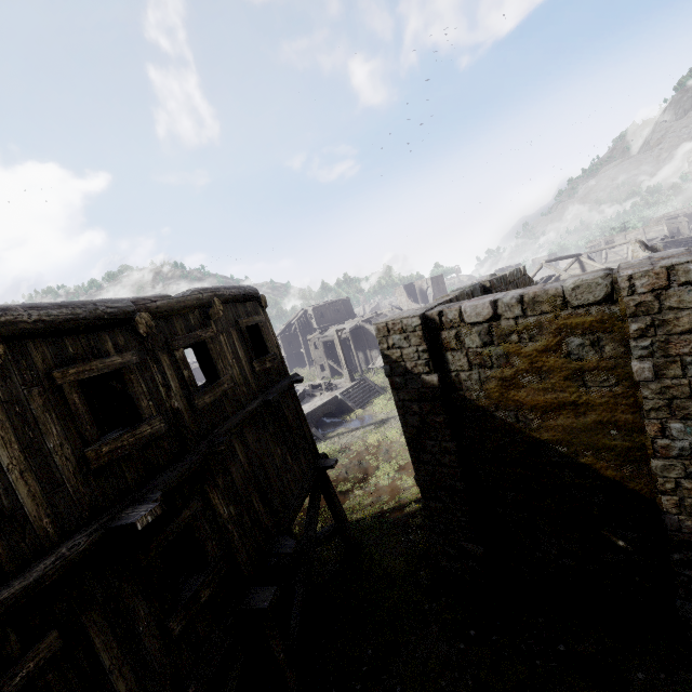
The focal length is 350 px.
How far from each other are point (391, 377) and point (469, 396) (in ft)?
6.01

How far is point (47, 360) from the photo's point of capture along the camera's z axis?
455 cm

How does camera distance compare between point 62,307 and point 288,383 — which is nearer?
point 62,307

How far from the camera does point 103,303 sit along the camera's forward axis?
5535 mm

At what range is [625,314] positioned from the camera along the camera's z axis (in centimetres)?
526

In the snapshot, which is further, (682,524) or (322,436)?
(322,436)

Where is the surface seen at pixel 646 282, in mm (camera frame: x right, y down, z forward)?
(4339, -915, 5004)

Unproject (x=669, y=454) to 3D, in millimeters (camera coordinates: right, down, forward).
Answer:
(5067, 1700, 5414)

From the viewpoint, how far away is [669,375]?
514cm

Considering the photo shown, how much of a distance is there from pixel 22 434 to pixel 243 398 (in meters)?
4.35

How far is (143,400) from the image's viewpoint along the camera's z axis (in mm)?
5641

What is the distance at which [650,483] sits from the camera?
19.6 feet

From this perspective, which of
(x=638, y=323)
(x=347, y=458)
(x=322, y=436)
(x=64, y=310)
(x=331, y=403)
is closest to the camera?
(x=64, y=310)

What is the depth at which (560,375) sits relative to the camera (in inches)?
248

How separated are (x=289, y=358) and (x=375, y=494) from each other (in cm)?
4081

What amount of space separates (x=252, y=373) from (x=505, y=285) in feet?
32.8

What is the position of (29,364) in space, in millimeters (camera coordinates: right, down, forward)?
(-3974, 238, 4348)

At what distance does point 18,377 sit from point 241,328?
486 centimetres

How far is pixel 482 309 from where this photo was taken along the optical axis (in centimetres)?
683

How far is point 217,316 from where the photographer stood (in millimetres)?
8039

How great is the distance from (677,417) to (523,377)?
220cm

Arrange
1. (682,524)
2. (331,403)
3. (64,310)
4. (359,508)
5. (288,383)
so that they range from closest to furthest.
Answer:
(64,310) < (682,524) < (288,383) < (359,508) < (331,403)

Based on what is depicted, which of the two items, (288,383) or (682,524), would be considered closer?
(682,524)
